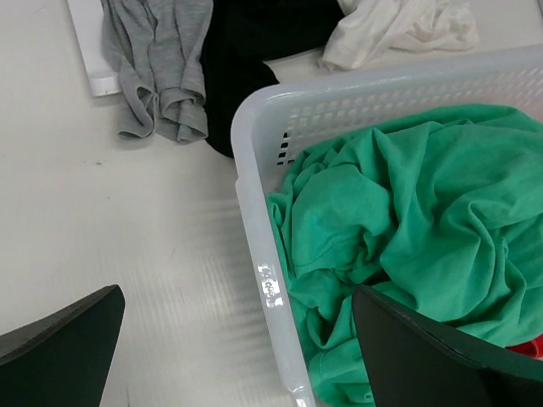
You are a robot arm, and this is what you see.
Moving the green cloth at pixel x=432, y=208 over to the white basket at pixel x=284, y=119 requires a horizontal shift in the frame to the left.
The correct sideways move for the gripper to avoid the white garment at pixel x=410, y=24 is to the left.
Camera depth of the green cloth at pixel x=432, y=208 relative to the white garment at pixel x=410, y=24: closer.
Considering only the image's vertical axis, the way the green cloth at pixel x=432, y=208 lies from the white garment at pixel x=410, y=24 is down.
